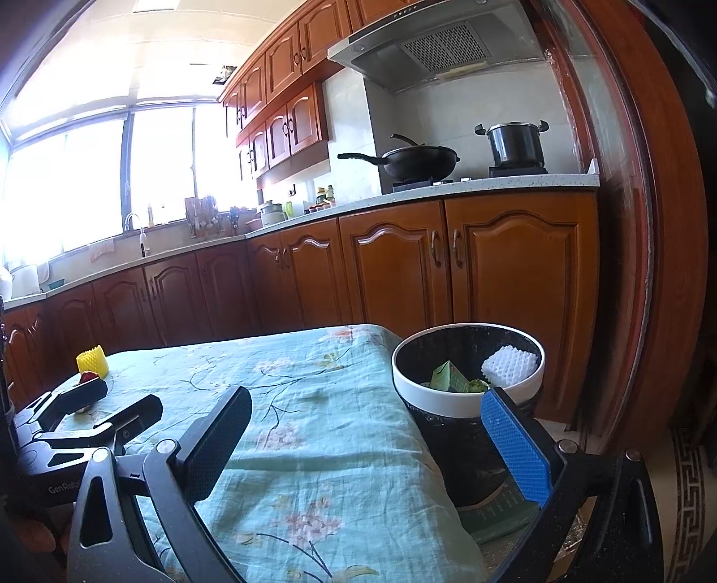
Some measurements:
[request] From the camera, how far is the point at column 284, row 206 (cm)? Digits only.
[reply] 173.3
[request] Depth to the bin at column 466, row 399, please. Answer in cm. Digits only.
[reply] 24.5
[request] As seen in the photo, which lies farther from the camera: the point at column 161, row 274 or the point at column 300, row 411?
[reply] point at column 161, row 274
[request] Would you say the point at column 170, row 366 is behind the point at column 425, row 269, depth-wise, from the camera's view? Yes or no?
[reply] No
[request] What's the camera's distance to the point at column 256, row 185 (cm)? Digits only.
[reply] 223.5
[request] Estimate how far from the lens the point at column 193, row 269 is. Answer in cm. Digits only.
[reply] 142.3
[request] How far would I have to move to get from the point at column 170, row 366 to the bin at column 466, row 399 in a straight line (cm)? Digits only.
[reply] 55.3
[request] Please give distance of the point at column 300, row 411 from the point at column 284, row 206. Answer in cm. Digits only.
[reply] 171.8
